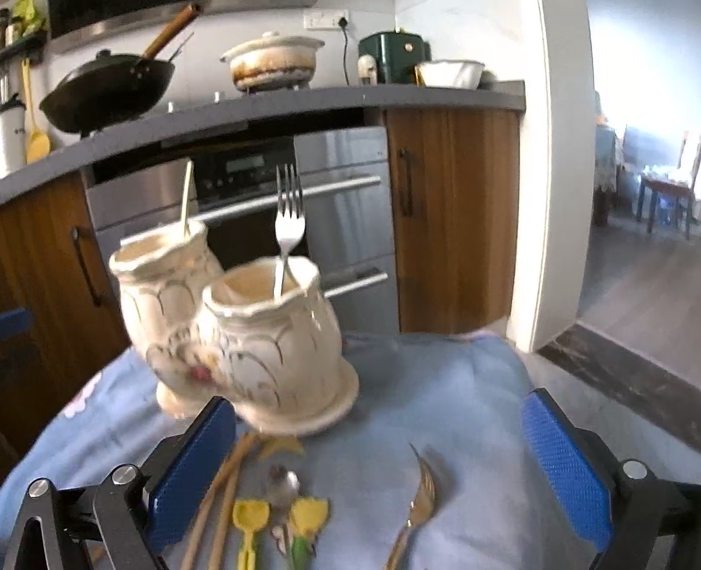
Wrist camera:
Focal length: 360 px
Find the difference in distance from the camera, the surface at (126,118) versus the surface at (209,255). Answer in a sentence.
Taking the surface at (209,255) as the reference, the surface at (126,118) is farther away by 15.7 inches.

The surface at (476,140) or the surface at (377,358): which one is farther away from the camera? Answer in a sentence.
Looking at the surface at (476,140) and the surface at (377,358), the one further back is the surface at (476,140).

Who is nearer to the camera, the surface at (682,294) or the surface at (336,516)? Answer in a sentence.
Measured from the camera, the closer of the surface at (682,294) and the surface at (336,516) is the surface at (336,516).

What distance separates the surface at (645,429) from the camera? Answer in a sentence.
The estimated depth of the surface at (645,429) from the camera is 25.9 inches.

